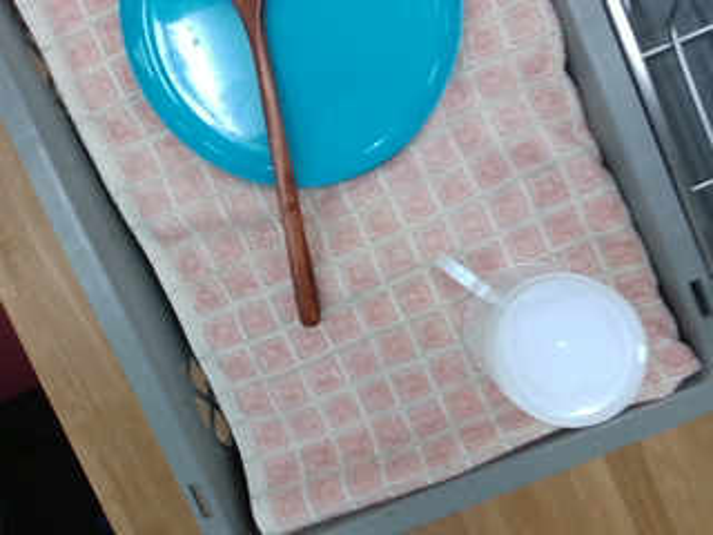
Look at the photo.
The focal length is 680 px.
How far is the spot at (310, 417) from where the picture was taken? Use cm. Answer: around 38.9cm
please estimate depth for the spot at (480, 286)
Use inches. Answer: around 12.5in
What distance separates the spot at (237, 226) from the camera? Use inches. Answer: around 15.1in
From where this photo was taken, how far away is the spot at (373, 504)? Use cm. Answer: around 37.5cm
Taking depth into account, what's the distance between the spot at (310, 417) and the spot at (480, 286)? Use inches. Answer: around 5.3in
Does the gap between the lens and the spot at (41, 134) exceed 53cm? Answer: no
